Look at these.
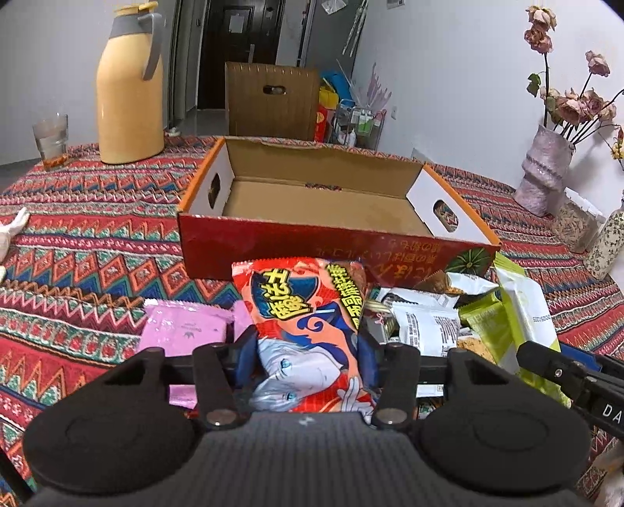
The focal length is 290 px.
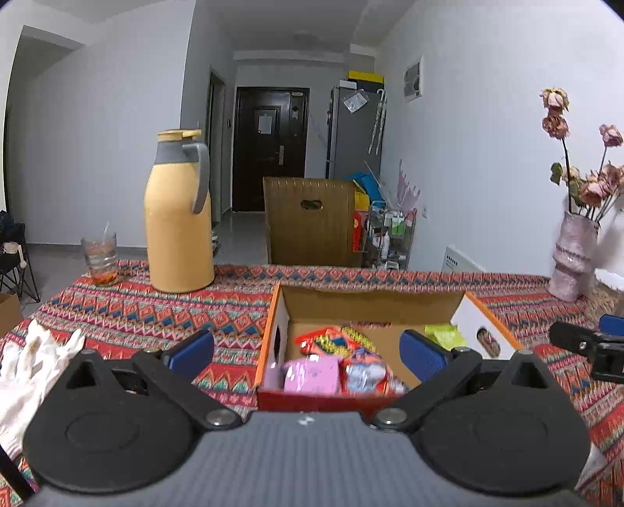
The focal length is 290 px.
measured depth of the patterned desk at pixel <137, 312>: 445 mm.
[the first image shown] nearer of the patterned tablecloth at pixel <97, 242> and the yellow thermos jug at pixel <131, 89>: The patterned tablecloth.
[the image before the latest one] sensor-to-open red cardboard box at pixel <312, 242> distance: 240 mm.
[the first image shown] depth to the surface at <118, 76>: 342 mm.
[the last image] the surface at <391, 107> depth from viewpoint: 2507 mm.
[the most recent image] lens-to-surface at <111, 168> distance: 2335 mm.
